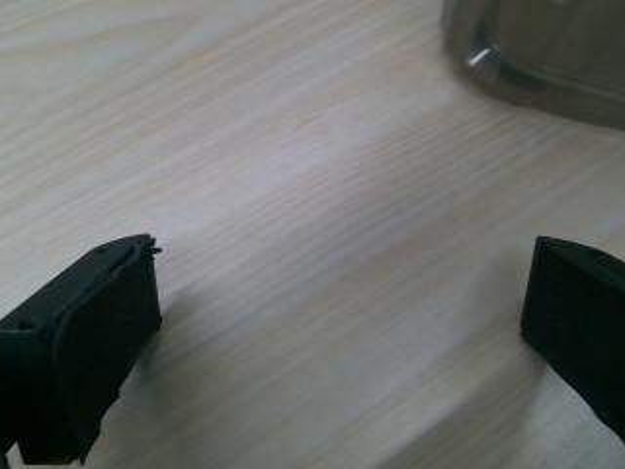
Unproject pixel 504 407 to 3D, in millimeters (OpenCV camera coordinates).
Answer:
(43, 39, 95)

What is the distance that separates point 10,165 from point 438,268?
122mm

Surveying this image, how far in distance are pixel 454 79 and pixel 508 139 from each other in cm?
2.7

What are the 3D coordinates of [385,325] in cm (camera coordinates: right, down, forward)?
(1.8, 2.2, 10.3)

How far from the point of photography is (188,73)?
0.134 meters

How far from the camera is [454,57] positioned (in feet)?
0.459

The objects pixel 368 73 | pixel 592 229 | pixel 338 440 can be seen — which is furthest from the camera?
pixel 368 73

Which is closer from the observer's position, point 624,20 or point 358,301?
point 358,301

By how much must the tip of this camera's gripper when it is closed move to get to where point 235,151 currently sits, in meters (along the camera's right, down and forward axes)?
(-0.030, -0.032, 0.009)

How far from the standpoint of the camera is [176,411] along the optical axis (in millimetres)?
93

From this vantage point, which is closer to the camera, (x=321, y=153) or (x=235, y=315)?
(x=235, y=315)

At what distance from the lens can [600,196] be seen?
0.119 metres

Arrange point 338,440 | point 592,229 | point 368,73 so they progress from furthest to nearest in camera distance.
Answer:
1. point 368,73
2. point 592,229
3. point 338,440

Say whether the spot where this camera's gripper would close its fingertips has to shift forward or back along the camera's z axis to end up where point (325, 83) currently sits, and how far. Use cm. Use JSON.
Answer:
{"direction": "forward", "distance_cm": 2.0}

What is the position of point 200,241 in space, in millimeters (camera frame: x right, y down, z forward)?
(-29, 2, 110)

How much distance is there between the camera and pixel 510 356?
100mm

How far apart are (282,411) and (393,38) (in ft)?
0.398

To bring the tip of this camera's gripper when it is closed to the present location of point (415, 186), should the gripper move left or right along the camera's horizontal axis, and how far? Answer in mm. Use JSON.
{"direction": "right", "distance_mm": 21}

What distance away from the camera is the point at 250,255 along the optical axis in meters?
0.109

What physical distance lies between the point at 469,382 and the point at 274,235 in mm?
59

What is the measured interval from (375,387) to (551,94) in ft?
0.345

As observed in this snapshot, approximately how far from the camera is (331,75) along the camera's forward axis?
135 mm

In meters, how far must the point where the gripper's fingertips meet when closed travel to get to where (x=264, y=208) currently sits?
0.025

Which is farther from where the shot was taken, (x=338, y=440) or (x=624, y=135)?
(x=624, y=135)

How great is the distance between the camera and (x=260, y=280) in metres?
0.106

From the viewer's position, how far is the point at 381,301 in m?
0.105

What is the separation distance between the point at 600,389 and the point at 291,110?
10.2 centimetres
